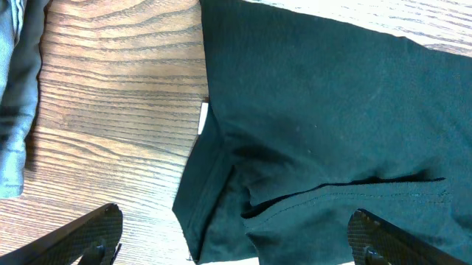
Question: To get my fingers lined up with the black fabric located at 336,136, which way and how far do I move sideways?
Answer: Right 7.5 centimeters.

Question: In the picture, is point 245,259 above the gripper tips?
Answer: No.

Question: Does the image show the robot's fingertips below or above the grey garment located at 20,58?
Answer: Below.

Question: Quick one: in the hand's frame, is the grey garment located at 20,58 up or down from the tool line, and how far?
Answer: Up 4.7 centimeters.

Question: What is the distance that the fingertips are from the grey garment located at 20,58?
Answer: Roughly 18.4 centimeters.

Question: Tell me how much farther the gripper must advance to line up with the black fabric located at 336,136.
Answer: Roughly 8.9 centimeters.

